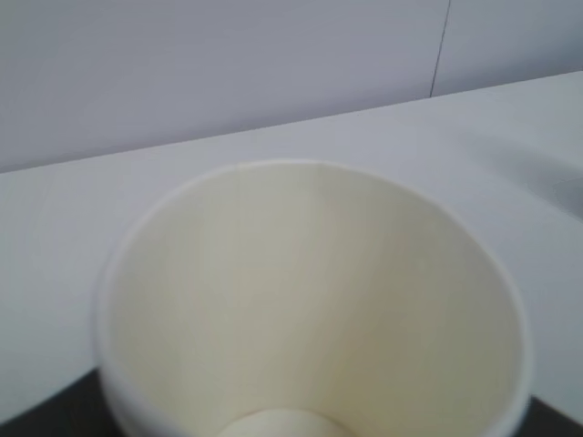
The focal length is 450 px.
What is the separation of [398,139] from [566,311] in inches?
7.15

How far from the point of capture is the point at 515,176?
0.29 m

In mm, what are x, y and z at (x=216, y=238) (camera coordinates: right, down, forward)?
(-17, 8, 102)

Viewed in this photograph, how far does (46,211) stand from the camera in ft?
0.74

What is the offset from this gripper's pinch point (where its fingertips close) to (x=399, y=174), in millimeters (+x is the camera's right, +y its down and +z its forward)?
(66, -50, 165)

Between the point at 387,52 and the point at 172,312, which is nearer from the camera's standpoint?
the point at 172,312

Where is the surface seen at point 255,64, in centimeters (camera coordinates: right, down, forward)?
(-2.6, -10.2, 32.8)

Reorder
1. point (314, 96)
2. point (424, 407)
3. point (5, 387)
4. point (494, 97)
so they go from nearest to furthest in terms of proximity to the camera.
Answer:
1. point (424, 407)
2. point (5, 387)
3. point (314, 96)
4. point (494, 97)

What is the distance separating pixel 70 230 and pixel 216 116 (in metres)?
0.15

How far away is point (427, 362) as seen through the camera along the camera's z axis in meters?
0.10

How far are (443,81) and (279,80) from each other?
20.2 cm

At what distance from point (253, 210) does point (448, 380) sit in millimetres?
54

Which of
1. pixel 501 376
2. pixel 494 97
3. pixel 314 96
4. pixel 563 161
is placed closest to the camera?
pixel 501 376

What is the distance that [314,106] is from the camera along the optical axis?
38.0cm

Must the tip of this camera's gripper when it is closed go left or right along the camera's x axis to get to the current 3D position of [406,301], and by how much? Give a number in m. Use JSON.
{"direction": "right", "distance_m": 0.024}

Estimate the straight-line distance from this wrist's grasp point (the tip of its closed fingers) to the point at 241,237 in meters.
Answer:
0.03

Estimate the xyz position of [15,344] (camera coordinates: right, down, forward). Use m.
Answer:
(-0.094, 0.048, 0.154)

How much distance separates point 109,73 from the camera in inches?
10.78

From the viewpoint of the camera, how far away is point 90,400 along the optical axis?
0.240ft

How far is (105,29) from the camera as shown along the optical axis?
261 mm

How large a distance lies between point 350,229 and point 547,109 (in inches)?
15.50

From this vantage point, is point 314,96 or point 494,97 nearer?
point 314,96

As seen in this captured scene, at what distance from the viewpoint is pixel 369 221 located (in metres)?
0.11

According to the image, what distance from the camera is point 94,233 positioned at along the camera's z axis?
21.3 cm

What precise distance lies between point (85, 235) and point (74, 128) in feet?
0.32

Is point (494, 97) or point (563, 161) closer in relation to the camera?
point (563, 161)

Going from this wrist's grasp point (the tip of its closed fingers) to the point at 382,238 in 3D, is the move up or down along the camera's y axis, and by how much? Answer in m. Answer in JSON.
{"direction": "up", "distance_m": 0.023}
